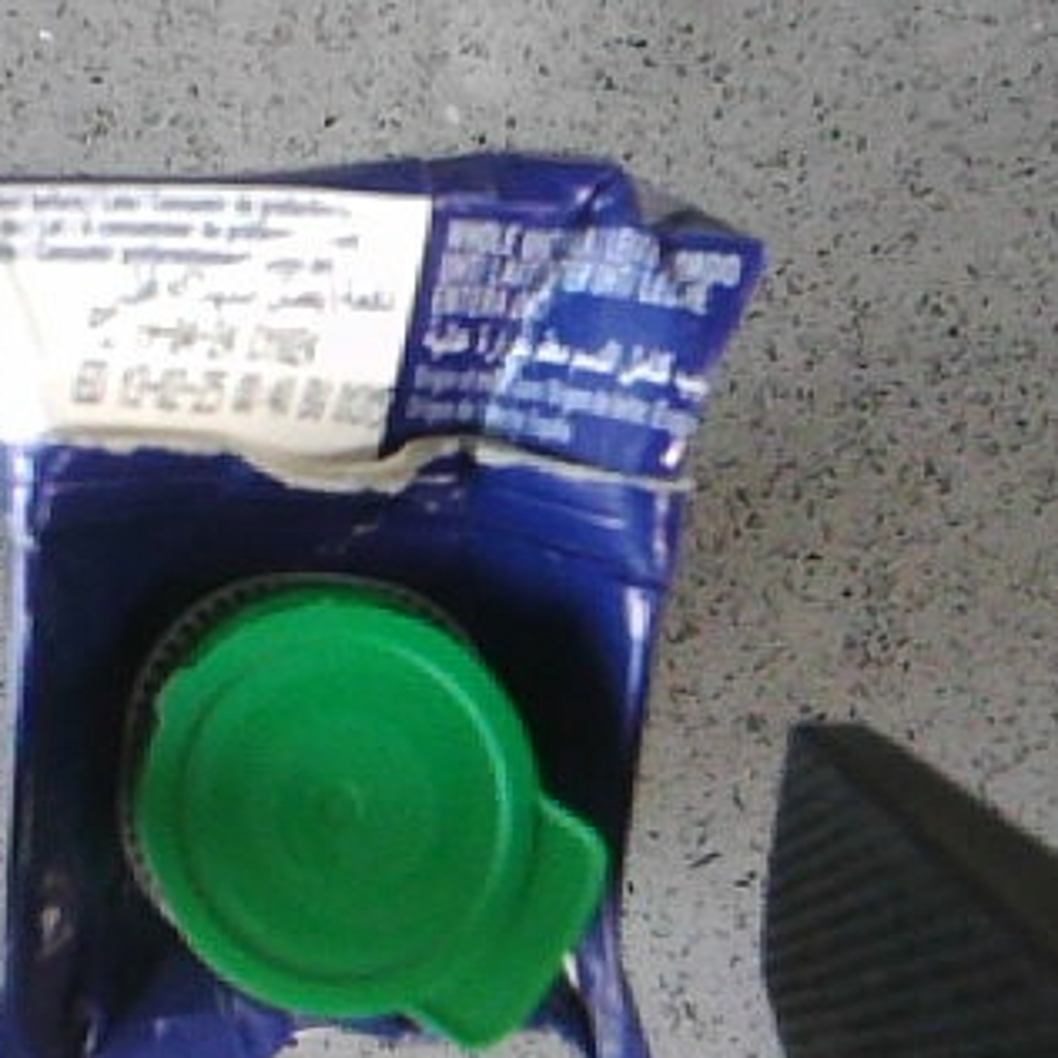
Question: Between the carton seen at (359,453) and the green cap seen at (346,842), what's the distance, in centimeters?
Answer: Estimated: 3.2 centimeters.

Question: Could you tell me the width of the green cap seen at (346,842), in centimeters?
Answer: I'd say 3.8 centimeters.

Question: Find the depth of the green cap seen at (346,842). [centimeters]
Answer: I'd say 13.0 centimeters.

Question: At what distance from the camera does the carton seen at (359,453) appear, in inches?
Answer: Depth: 5.4 inches.

